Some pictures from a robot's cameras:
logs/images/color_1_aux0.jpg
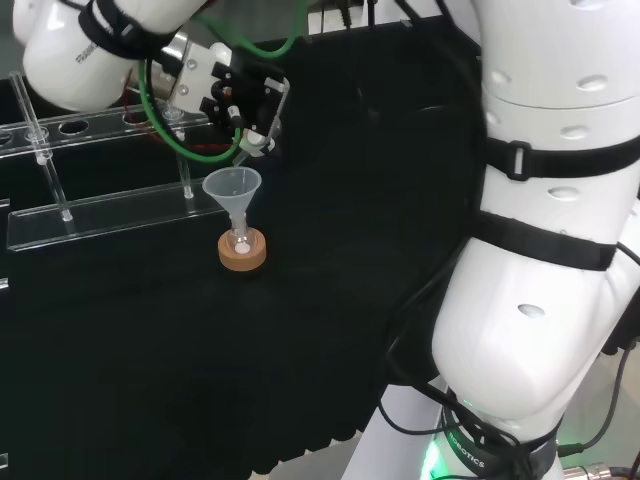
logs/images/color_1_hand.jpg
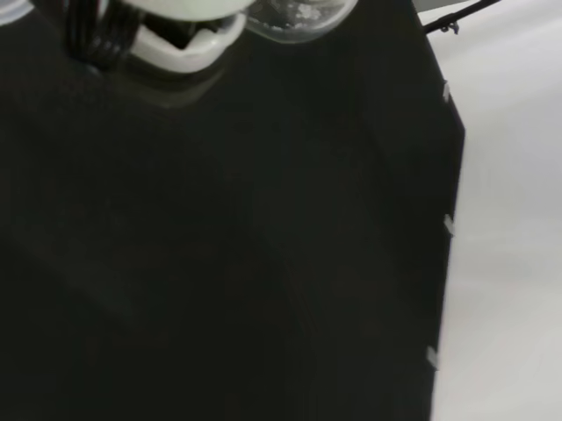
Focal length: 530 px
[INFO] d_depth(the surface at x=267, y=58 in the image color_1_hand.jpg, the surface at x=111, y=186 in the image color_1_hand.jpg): 169 millimeters
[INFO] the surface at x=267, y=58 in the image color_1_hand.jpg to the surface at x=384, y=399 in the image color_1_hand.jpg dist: 435 millimeters
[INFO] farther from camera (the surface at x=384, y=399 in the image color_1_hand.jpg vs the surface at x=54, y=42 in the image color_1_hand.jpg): the surface at x=384, y=399 in the image color_1_hand.jpg
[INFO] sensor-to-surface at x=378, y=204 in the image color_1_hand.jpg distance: 725 millimeters
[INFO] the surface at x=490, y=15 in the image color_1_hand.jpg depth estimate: 1203 millimeters
